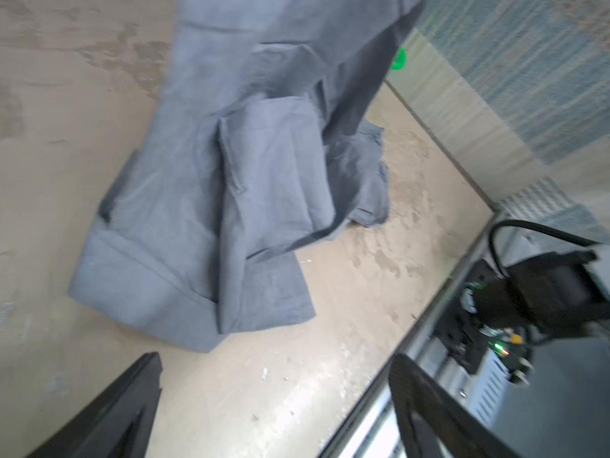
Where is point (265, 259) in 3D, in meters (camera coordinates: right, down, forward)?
(-0.047, 0.032, 0.289)

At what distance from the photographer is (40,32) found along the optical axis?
0.914 feet

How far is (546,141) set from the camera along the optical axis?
55.3 cm

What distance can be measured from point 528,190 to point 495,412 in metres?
0.439

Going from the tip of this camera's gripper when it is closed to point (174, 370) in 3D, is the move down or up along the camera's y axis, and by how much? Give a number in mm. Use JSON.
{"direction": "down", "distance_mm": 70}

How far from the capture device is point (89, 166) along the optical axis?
0.246 metres

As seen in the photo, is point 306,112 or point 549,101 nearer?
point 306,112

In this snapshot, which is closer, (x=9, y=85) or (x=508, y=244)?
(x=9, y=85)

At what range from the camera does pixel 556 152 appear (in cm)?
55.1

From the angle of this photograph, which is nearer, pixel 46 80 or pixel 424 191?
pixel 46 80

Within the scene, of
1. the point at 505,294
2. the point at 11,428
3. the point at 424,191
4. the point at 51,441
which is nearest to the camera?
the point at 51,441

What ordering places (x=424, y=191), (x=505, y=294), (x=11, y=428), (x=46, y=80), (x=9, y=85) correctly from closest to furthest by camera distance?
(x=11, y=428) → (x=9, y=85) → (x=46, y=80) → (x=505, y=294) → (x=424, y=191)

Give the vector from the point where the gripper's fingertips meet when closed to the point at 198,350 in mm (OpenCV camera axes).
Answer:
(-89, 59, 138)

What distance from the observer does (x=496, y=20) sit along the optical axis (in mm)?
522

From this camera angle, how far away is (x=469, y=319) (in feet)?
1.331

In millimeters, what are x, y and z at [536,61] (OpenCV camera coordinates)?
(416, -285, 514)

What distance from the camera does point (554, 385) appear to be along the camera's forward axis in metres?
0.448

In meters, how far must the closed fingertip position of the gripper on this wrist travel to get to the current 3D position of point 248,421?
0.186

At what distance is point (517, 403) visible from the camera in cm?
39.5

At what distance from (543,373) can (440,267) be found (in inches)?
8.12

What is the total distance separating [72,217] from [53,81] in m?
0.174

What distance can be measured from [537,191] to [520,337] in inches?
12.26

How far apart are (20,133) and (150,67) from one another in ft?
0.596

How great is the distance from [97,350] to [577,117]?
77.6cm

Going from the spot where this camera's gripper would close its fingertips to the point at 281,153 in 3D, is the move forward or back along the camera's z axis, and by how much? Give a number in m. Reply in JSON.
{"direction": "forward", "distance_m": 0.140}

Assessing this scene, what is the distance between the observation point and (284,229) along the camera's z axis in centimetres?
28.7

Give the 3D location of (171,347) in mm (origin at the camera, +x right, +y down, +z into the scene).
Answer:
(-123, 101, 224)
